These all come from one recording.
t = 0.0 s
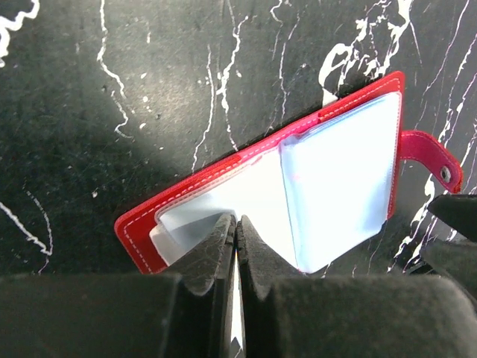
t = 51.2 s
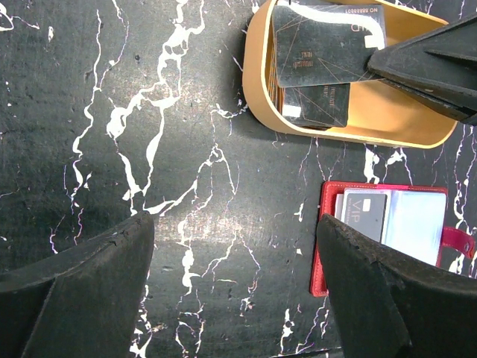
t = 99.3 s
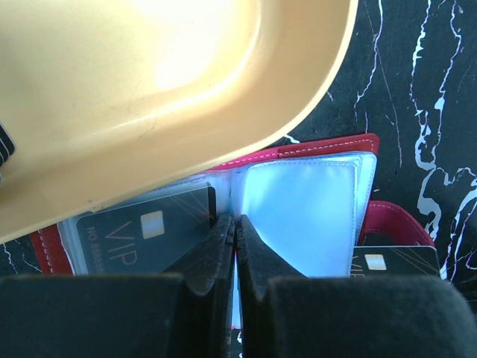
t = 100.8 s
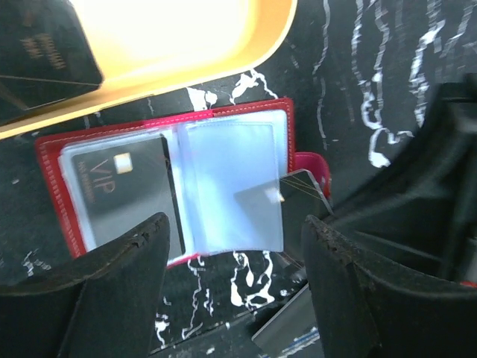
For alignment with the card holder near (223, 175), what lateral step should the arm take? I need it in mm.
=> left: 8 millimetres
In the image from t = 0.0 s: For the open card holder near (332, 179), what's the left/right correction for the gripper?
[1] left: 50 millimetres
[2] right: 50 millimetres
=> [2] right: 50 millimetres
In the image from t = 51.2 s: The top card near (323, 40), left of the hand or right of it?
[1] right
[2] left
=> [1] right
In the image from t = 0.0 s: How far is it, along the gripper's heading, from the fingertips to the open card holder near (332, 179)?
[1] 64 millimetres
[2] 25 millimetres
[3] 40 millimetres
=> [2] 25 millimetres
